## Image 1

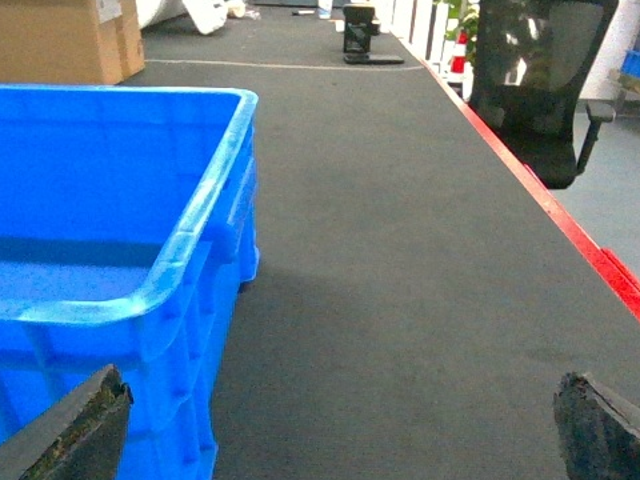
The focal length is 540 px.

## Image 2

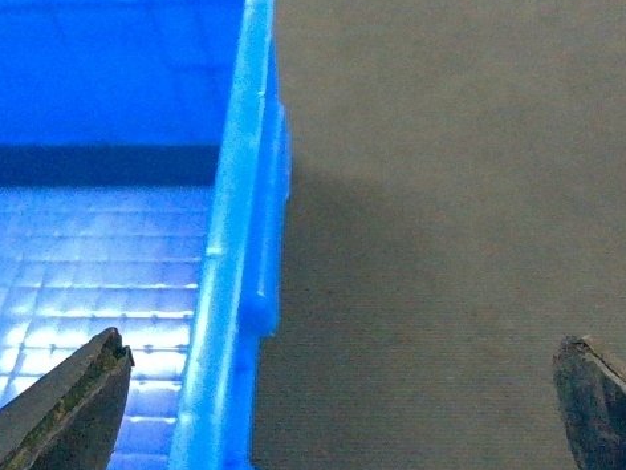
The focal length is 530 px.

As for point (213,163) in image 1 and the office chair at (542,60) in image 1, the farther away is the office chair at (542,60) in image 1.
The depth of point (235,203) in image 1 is 0.352 m.
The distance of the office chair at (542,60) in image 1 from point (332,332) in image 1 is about 1.966 m.
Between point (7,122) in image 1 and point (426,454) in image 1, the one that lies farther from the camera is point (7,122) in image 1.
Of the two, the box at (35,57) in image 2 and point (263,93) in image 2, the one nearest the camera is point (263,93) in image 2.
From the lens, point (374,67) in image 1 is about 1.458 m away.
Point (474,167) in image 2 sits 0.437 m from the camera.
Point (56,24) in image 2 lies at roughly 0.323 m from the camera.
